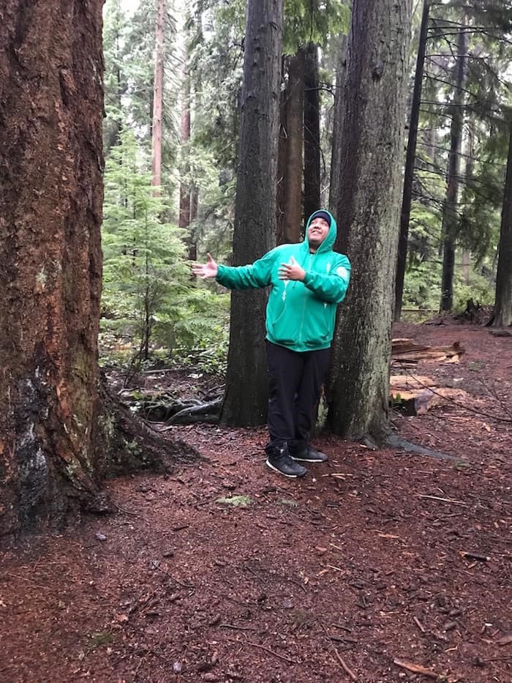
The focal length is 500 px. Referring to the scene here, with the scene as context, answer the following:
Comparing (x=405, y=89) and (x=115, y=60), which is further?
(x=115, y=60)

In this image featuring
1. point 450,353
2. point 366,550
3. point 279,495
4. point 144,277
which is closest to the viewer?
point 366,550

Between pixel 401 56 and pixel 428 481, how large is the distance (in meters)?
4.00

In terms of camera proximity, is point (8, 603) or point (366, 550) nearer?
point (8, 603)

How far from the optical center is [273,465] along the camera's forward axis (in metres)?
4.16

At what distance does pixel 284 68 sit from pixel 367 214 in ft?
24.1

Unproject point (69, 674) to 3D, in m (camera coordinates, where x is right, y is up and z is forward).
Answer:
(-0.68, -1.22, 1.82)

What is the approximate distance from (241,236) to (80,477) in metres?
3.50

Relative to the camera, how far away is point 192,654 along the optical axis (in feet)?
6.67

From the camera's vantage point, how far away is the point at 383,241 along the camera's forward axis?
4953 millimetres

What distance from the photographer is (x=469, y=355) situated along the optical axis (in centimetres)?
995

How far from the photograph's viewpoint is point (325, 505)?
142 inches

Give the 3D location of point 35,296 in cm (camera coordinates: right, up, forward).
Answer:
(-111, 23, 250)

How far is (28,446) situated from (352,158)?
4.01m

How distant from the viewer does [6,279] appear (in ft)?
7.96

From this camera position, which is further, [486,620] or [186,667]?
[486,620]

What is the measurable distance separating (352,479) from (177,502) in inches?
61.7

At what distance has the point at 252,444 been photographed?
4.80m

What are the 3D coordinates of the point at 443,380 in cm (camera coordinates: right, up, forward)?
(301, -62, 799)

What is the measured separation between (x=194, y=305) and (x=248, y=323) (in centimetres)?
272

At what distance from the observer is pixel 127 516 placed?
9.47ft

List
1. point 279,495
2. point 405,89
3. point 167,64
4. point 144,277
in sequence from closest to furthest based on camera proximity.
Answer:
1. point 279,495
2. point 405,89
3. point 144,277
4. point 167,64

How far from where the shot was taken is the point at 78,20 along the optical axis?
8.70 ft
